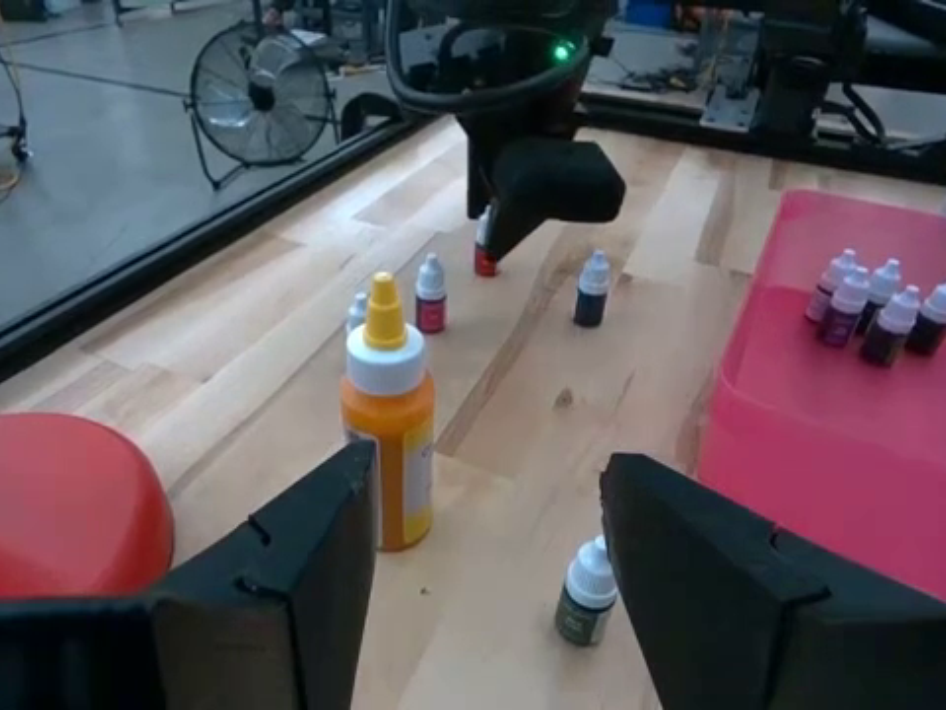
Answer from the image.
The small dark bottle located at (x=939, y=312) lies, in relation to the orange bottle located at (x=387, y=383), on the right side of it in the image.
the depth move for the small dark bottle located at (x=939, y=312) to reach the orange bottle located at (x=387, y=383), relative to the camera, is closer
